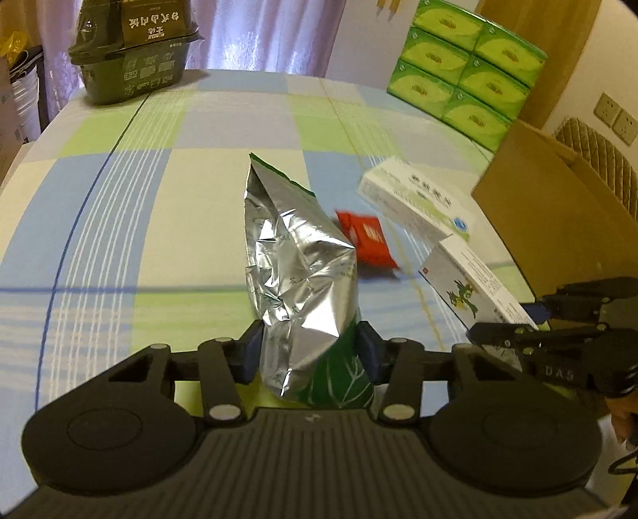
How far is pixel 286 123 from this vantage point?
355 mm

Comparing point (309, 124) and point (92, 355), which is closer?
point (92, 355)

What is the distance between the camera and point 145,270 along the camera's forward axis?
18.7 centimetres

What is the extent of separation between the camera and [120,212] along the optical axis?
21.1 cm

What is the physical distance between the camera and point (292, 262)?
0.436 feet

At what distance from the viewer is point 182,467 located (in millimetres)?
41

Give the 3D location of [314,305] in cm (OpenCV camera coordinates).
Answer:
(0.0, 2.1, 12.3)

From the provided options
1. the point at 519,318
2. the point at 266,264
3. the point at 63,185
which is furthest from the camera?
the point at 63,185

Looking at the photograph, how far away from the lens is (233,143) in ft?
0.991

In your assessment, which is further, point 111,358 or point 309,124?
point 309,124

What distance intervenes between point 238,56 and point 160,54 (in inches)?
39.63

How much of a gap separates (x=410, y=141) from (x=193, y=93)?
33.3 centimetres

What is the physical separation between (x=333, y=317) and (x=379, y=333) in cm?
9.4

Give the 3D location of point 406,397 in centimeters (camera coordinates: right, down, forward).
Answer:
(2.3, 3.6, 6.6)

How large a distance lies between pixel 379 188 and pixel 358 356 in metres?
0.186

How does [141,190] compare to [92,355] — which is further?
[141,190]

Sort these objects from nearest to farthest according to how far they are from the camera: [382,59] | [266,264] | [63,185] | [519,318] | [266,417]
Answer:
[266,417] → [266,264] → [519,318] → [63,185] → [382,59]

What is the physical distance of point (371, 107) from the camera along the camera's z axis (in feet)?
1.514

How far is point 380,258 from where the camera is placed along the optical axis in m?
0.220

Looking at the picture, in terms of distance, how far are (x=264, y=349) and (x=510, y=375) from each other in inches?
3.90

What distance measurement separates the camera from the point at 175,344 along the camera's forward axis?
6.39 inches

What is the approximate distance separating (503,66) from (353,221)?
47.3 centimetres

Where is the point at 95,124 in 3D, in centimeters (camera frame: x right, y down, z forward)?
(-27.6, -16.6, 27.8)
